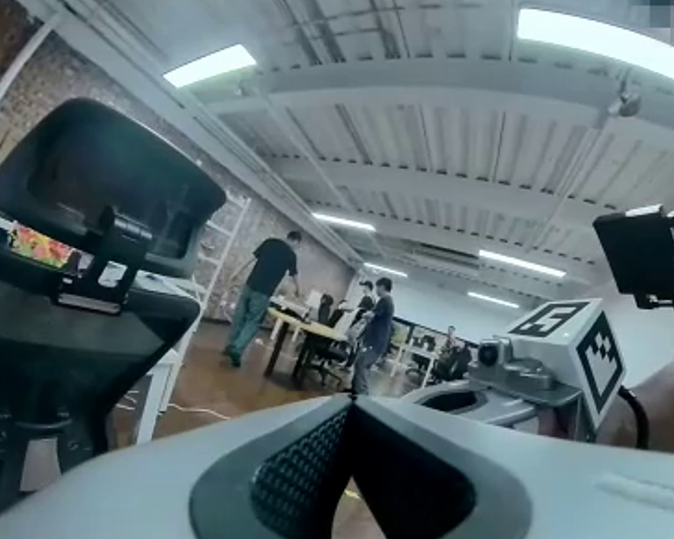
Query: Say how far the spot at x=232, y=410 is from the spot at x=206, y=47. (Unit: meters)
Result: Just about 3.39 m.
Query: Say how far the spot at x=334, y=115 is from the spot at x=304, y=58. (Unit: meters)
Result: Just about 0.78 m.
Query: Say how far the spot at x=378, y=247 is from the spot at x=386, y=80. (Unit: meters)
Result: Just about 3.10 m.
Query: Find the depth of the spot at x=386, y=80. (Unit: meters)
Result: Close to 1.81 m.
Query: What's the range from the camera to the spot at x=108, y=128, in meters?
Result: The camera is 0.26 m from the spot at x=108, y=128.
